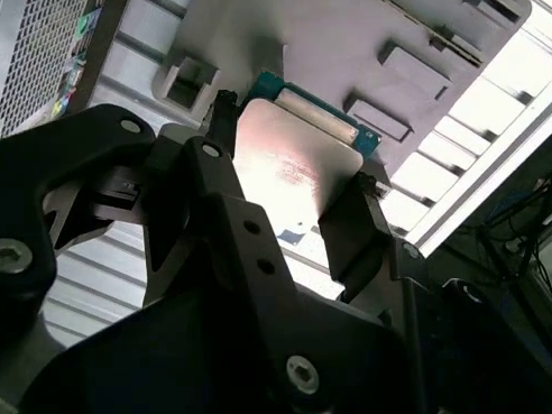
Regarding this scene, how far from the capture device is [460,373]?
82 mm

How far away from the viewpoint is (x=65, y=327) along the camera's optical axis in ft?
1.723

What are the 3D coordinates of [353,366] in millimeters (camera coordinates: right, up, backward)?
(13, -27, -77)

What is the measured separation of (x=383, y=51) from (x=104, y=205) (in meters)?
0.290

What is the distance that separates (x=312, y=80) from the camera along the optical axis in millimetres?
350

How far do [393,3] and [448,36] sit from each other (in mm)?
46

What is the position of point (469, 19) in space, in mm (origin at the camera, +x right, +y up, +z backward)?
(141, 137, -324)

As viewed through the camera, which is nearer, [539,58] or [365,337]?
[365,337]

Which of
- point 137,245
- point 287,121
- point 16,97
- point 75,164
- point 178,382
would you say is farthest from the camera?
point 137,245

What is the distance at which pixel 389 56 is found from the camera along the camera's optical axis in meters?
0.328

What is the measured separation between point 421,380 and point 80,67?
330 mm

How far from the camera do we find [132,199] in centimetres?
10.4

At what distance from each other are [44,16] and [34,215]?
19.5 cm

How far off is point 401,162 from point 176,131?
12.07 inches

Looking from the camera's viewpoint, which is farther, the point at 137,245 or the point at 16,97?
the point at 137,245

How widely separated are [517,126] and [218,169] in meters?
0.359

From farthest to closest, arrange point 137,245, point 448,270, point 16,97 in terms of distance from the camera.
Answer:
point 448,270
point 137,245
point 16,97

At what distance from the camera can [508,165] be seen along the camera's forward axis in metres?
0.401

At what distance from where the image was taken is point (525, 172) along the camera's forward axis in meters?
1.350

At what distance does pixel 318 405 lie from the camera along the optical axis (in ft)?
0.199

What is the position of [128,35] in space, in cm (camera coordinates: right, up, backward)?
(-11.5, 13.4, -33.6)

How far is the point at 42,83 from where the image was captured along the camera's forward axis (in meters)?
0.264

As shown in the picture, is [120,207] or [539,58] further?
[539,58]
